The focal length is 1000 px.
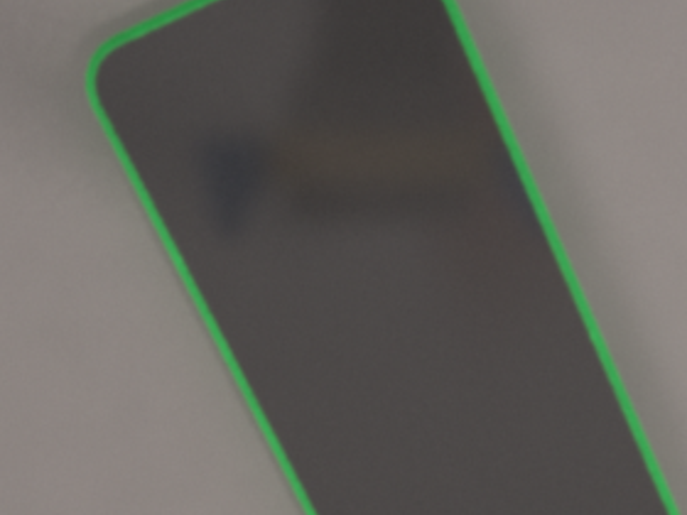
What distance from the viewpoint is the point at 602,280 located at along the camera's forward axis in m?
0.196

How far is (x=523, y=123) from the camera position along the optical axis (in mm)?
189

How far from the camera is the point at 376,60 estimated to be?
0.179 meters

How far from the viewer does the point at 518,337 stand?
191 millimetres

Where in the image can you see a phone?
(388, 288)

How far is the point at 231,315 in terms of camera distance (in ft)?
0.630

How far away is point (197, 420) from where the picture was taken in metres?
0.206
